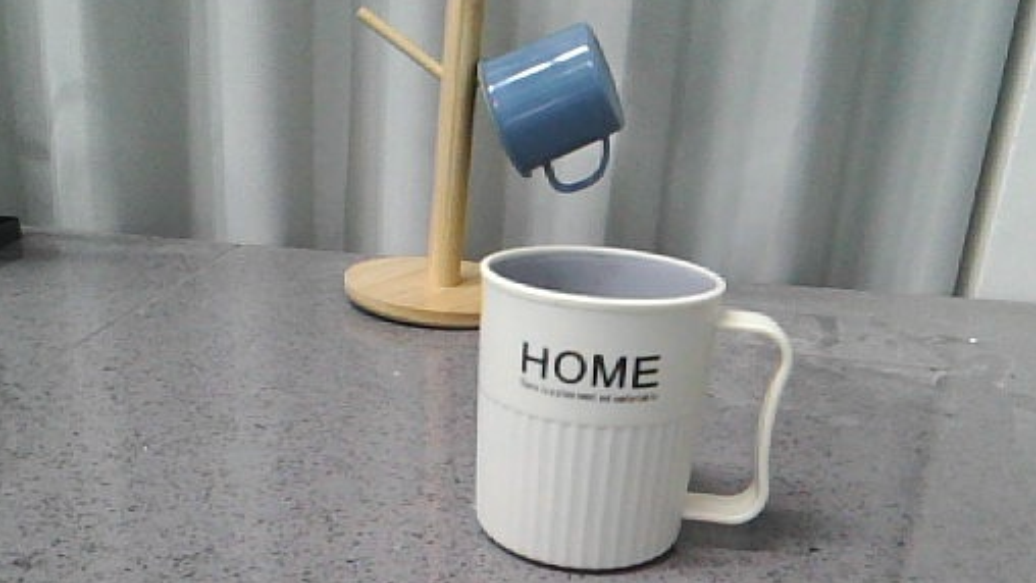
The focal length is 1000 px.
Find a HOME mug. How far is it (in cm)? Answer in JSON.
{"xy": [594, 333], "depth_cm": 29.6}
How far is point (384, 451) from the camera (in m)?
0.416
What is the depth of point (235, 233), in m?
0.791
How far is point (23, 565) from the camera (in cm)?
31.3
